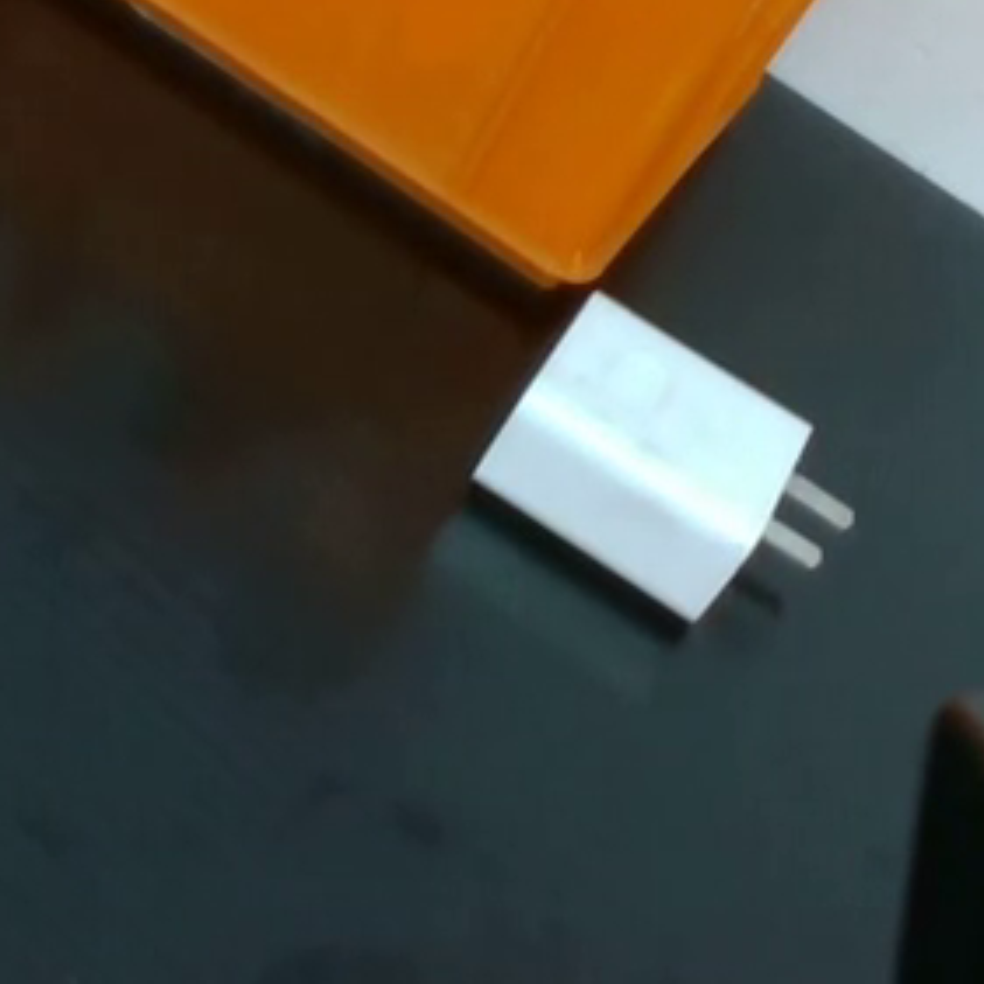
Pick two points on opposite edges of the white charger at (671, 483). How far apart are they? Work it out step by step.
Real size ≈ 4.7 cm
Endpoints: (614, 573), (738, 382)
Apparent size = √((738 - 614)² + (573 - 382)²) = 228 px
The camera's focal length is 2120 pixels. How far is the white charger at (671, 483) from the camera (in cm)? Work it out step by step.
Distance = focal length · real size / apparent size = 2120 · 4.7 / 228 = 43.7 cm
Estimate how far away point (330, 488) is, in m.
0.404
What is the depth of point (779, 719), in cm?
40.6
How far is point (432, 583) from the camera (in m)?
0.396
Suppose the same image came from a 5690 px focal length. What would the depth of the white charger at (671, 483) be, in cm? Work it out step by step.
Distance = focal length · real size / apparent size = 5690 · 4.7 / 228 = 117.3 cm
